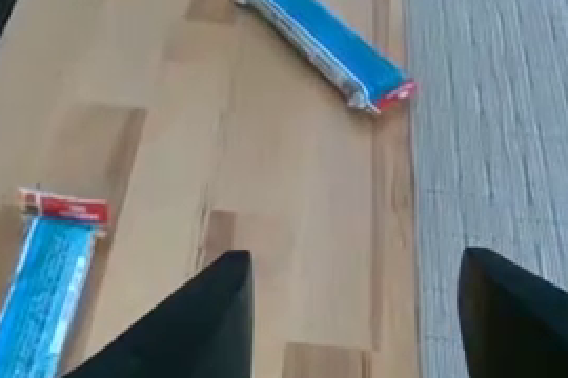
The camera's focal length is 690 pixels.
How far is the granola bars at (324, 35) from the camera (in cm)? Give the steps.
Actual size: about 3.1 cm
Opposite edges: (304, 58), (340, 19)
Size in the image = sqrt((340 - 304)^2 + (58 - 19)^2) = 53 px
Distance = focal length * actual size / size in the image = 690 * 3.1 / 53 = 40.4 cm
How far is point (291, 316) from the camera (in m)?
0.312
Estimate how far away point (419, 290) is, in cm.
32.3
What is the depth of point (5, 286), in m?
0.310
